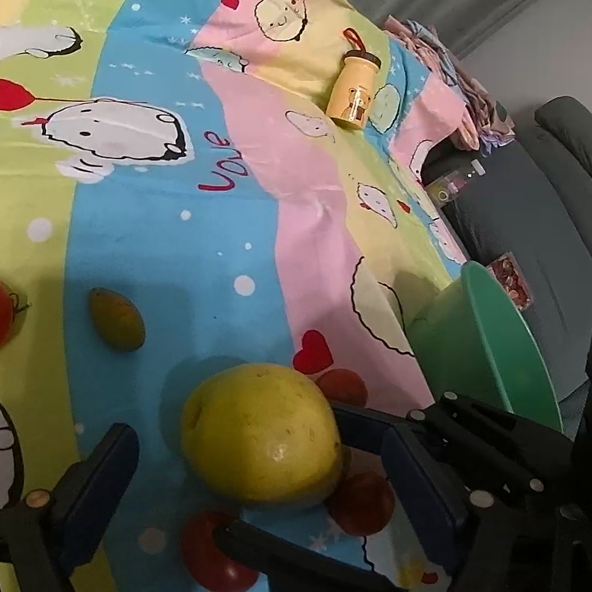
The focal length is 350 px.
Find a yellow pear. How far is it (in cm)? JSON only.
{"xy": [258, 425], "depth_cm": 10.4}
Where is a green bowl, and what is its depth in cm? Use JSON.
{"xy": [474, 346], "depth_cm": 17.6}
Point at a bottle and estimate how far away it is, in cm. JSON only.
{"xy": [352, 93], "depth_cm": 42.9}
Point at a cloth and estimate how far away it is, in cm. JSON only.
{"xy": [55, 131], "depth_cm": 14.2}
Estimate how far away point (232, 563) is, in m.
0.098
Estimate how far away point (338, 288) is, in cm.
21.6
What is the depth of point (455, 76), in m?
0.533
